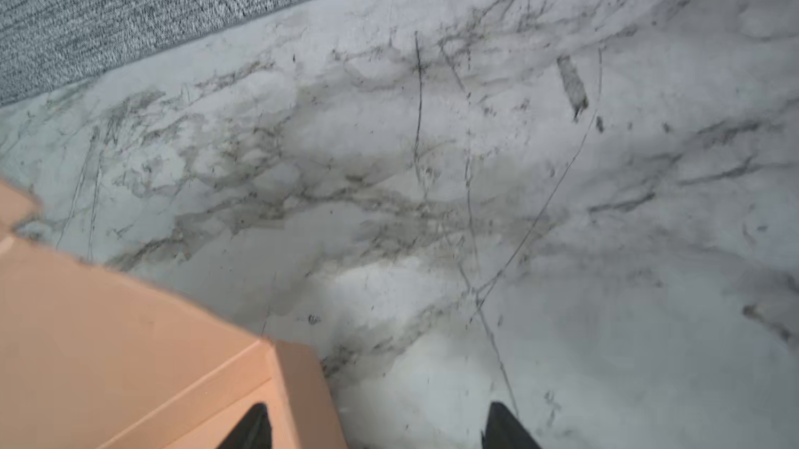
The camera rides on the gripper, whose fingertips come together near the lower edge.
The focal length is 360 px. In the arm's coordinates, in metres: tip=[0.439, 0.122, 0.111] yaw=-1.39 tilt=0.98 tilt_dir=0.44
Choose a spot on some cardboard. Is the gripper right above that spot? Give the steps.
Cardboard: pixel (52, 367)
Going straight down, the gripper lands at: (455, 422)
Gap right in the picture: about -0.130 m
Gap up in the picture: about 0.017 m
Picture right, in the arm's axes = (cos(yaw), sin(yaw)) = (cos(-1.39), sin(-1.39)) = (0.180, -0.984)
Picture up, in the arm's axes = (-sin(yaw), cos(yaw)) = (0.984, 0.180)
Move = gap right * picture right + gap up * picture up = -0.130 * (0.180, -0.984) + 0.017 * (0.984, 0.180) = (-0.007, 0.131) m
New position = tip + move = (0.439, 0.122) + (-0.007, 0.131) = (0.432, 0.253) m
Distance to move = sqrt((-0.007)^2 + 0.131^2) = 0.131 m
Lined up (within 0.02 m)? 0.131 >= 0.02, so no
